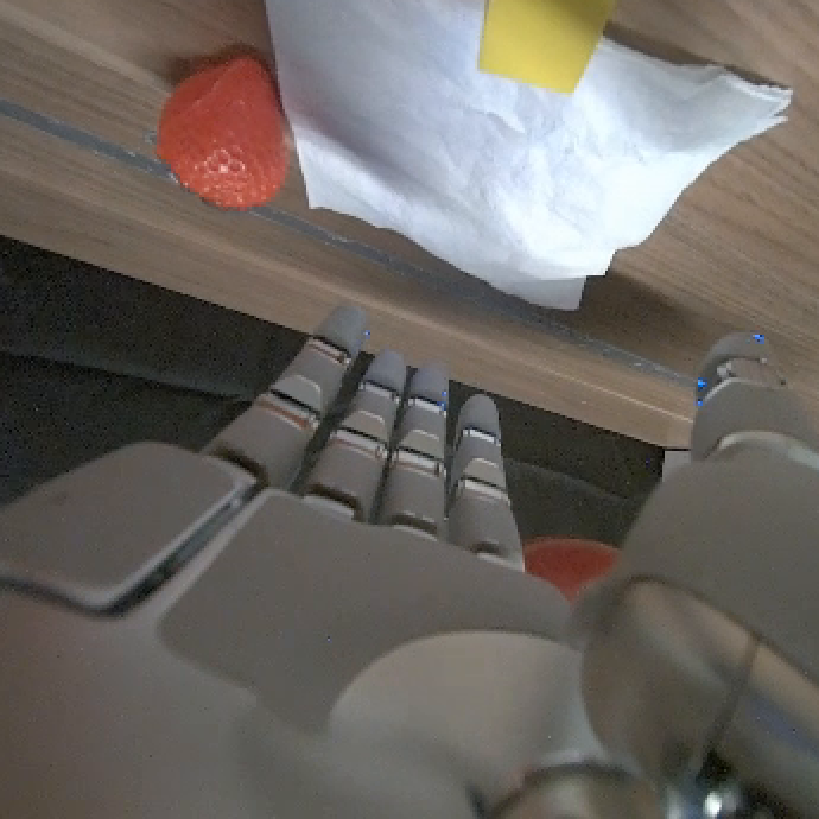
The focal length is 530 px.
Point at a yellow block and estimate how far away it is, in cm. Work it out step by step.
Position in the image: (547, 20)
Edge pixels: (486, 11), (601, 30)
Size in the image = sqrt((601 - 486)^2 + (30 - 11)^2) = 117 px
Actual size ≈ 2.5 cm
Depth = focal length * actual size / size in the image = 530 * 2.5 / 117 = 11.3 cm
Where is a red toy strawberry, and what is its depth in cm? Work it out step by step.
Position in the image: (226, 136)
Edge pixels: (154, 153), (283, 117)
Size in the image = sqrt((283 - 154)^2 + (153 - 117)^2) = 134 px
Actual size ≈ 4.6 cm
Depth = focal length * actual size / size in the image = 530 * 4.6 / 134 = 18.2 cm
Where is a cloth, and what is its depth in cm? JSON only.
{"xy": [494, 141], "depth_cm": 18.8}
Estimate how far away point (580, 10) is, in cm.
11.0
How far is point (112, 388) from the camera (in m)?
0.474
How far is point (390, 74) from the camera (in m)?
0.168
